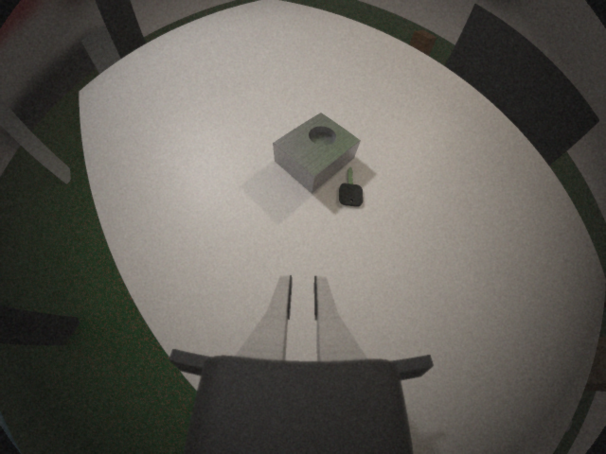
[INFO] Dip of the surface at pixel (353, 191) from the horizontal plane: 0 deg
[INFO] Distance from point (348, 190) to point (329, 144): 5.8 cm
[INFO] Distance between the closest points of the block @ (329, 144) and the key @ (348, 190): 0.6 cm
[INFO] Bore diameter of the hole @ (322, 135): 3.1 cm
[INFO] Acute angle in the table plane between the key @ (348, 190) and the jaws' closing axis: 86 deg
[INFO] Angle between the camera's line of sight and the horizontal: 69 deg
